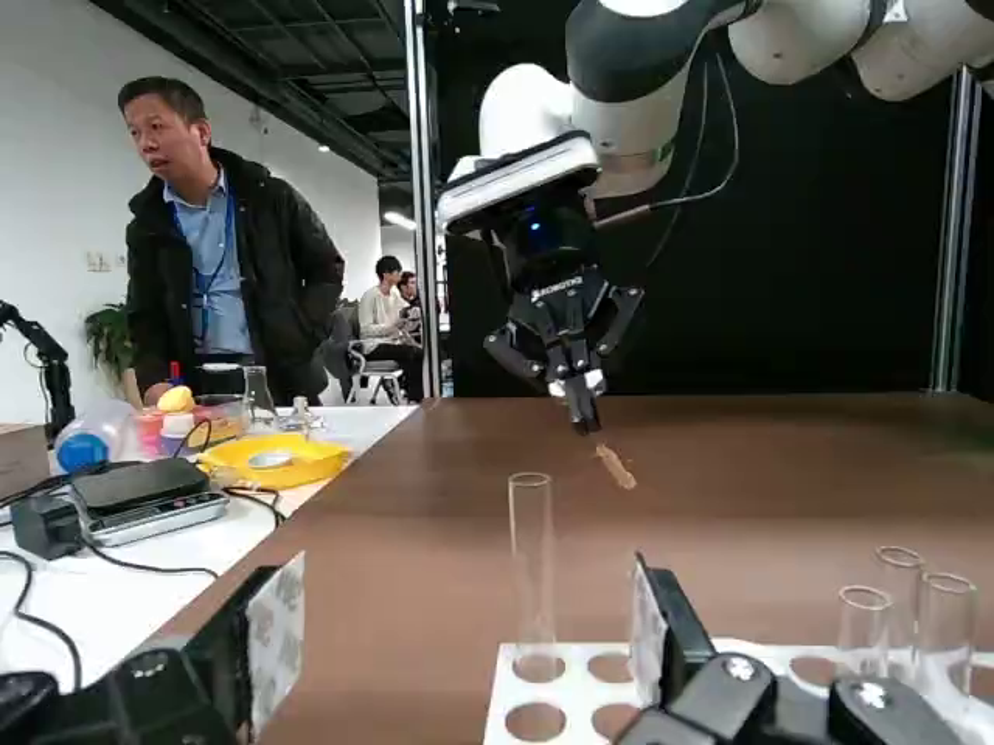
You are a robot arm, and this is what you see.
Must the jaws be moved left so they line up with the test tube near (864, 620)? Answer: no
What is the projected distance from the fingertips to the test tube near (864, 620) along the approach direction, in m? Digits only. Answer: 0.04
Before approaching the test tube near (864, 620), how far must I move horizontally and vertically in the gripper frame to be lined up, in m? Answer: 0.13 right and 0.04 down
